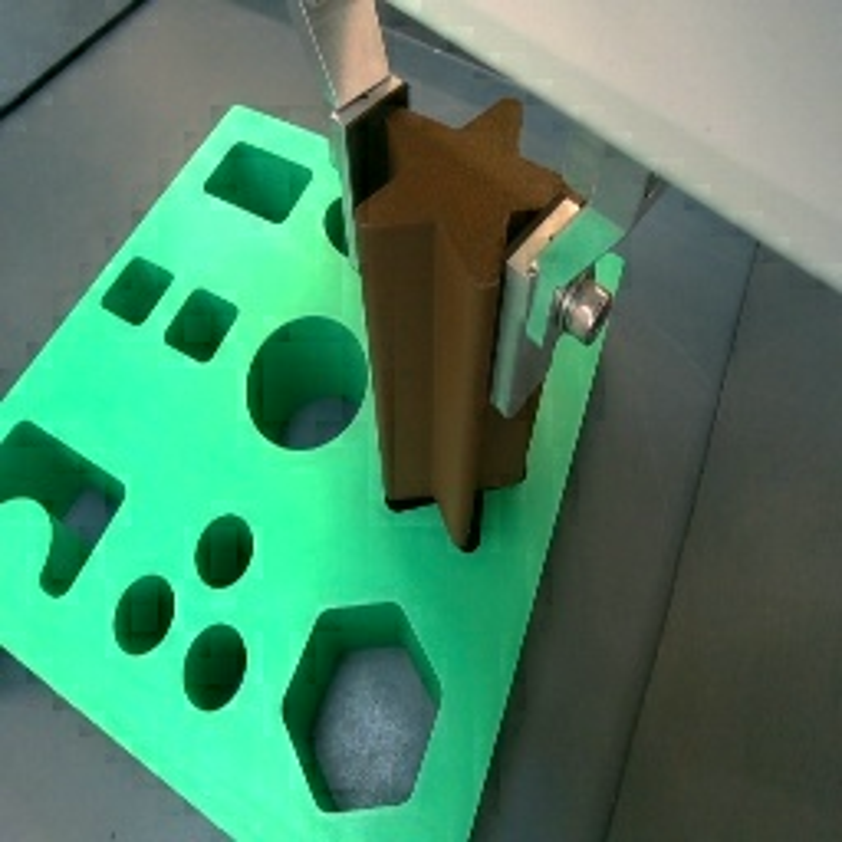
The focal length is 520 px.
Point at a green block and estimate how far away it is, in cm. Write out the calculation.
Location: (225, 567)
Edge pixels: (62, 324), (516, 668)
Apparent size = √((516 - 62)² + (668 - 324)²) = 570 px
Actual size ≈ 22.9 cm
Distance = focal length × actual size / apparent size = 520 × 22.9 / 570 = 20.9 cm
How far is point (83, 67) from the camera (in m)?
0.413
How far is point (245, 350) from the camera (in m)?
0.229
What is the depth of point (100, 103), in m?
0.393
